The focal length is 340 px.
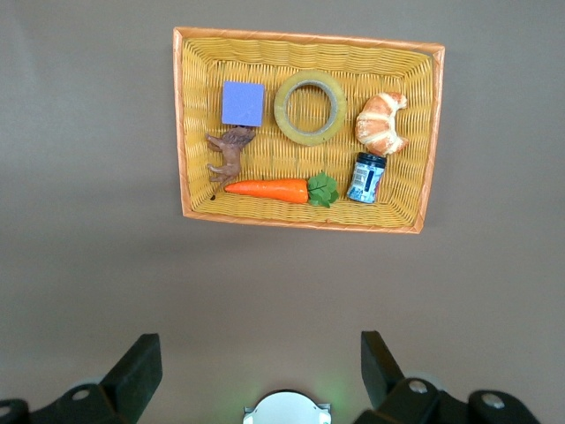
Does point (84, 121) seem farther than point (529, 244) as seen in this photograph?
No

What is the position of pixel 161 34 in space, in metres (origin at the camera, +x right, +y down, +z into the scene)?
(-0.197, -0.287, 0.546)

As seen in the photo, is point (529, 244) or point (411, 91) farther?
point (529, 244)

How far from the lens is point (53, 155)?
59.6 centimetres

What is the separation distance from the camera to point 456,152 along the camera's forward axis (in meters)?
0.586

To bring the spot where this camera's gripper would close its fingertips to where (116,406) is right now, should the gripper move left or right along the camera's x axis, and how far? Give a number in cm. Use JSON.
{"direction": "left", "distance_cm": 4.4}

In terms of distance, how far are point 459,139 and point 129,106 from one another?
56.4 cm

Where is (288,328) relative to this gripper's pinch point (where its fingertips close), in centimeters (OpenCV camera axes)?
(1.8, 16.8, 51.2)

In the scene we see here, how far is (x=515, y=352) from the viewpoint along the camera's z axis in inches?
26.96

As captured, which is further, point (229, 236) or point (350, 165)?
point (229, 236)

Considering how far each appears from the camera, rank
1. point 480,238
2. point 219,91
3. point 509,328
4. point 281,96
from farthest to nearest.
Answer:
point 509,328, point 480,238, point 219,91, point 281,96

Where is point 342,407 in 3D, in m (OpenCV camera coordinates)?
(0.125, 0.414, 0.723)

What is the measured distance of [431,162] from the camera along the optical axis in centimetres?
53.4

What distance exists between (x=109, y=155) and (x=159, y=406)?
0.537 m

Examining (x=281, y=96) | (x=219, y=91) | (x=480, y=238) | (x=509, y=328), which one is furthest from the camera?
(x=509, y=328)

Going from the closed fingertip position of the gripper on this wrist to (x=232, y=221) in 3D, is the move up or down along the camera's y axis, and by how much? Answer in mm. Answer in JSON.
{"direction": "up", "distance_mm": 47}

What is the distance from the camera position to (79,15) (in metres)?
0.540

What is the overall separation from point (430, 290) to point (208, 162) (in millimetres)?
477

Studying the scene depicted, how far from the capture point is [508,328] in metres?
0.671

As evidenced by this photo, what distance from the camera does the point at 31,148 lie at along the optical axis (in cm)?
59.4

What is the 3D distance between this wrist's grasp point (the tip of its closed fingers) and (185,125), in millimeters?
431

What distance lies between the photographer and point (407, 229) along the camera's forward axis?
0.566m

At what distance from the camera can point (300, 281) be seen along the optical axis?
0.650 m

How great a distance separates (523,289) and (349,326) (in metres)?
0.340

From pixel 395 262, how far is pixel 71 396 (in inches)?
23.76

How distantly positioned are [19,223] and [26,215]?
0.073ft

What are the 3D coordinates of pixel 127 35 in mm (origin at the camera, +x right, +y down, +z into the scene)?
(-253, -287, 547)
